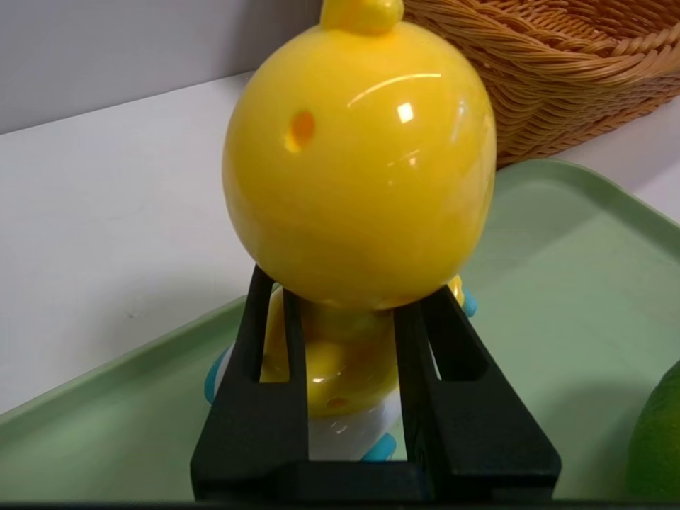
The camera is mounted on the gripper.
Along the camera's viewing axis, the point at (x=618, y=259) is 9 in out.
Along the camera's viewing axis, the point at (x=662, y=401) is 5 in out.
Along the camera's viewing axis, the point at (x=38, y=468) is 5 in out.
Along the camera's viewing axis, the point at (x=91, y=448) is 5 in out.
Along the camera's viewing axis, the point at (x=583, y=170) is 10 in out.
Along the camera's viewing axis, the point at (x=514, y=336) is 7 in out.
